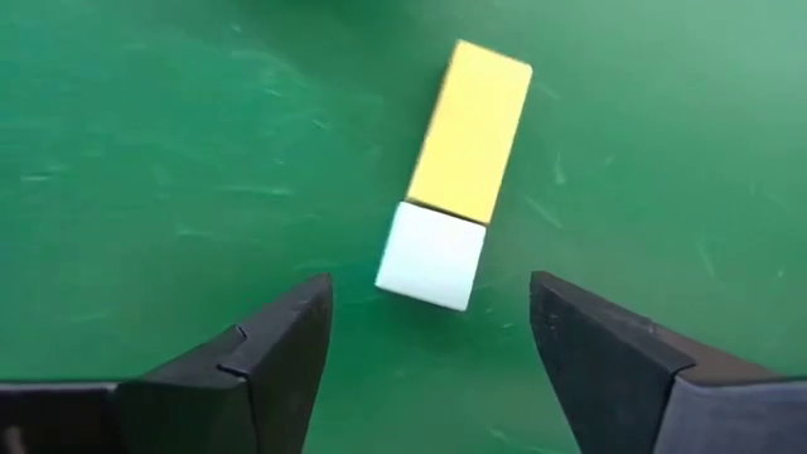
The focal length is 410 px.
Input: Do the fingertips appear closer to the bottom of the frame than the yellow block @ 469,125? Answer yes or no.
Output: Yes.
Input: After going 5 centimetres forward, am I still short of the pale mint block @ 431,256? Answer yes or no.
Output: No.
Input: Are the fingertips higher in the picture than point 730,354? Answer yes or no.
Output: Yes.
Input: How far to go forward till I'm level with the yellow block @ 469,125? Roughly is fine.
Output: About 6 centimetres.
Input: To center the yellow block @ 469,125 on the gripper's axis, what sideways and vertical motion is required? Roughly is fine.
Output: 1 centimetre to the right, then 4 centimetres up.
